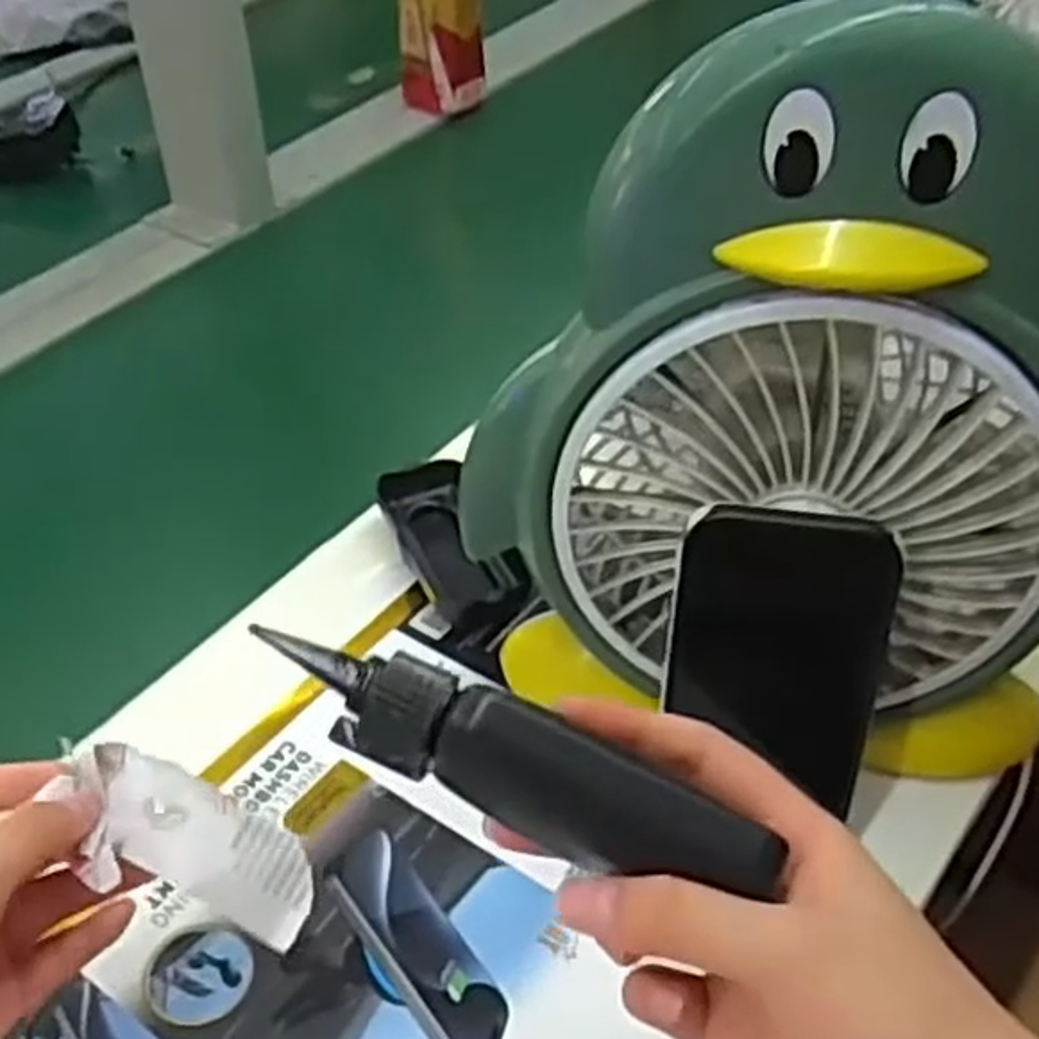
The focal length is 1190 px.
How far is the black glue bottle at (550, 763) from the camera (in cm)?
30.4
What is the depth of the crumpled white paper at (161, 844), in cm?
39.3
